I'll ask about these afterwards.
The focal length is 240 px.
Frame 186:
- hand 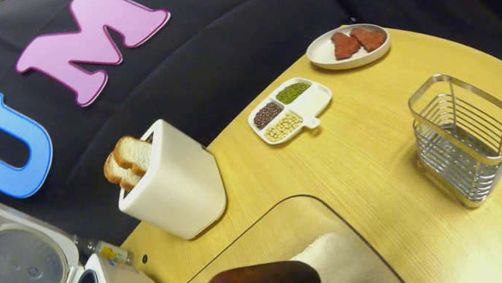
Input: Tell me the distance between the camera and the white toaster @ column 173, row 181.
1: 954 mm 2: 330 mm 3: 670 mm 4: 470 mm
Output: 2: 330 mm
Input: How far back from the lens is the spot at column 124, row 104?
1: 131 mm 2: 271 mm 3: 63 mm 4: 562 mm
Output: 4: 562 mm
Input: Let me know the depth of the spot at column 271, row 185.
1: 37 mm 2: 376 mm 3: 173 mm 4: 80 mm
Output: 2: 376 mm
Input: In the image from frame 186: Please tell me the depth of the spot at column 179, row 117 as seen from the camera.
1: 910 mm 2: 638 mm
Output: 2: 638 mm
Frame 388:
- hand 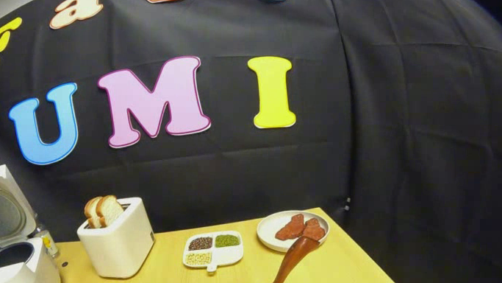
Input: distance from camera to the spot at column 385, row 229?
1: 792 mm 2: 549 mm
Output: 1: 792 mm
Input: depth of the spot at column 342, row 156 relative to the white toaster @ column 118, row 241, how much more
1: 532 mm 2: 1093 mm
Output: 1: 532 mm
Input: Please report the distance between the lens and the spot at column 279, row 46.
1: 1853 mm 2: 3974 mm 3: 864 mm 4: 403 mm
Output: 3: 864 mm
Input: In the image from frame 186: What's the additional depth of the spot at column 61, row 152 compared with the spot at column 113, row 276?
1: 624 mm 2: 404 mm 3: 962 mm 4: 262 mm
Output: 4: 262 mm
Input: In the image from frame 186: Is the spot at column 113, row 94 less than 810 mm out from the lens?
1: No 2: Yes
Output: 2: Yes
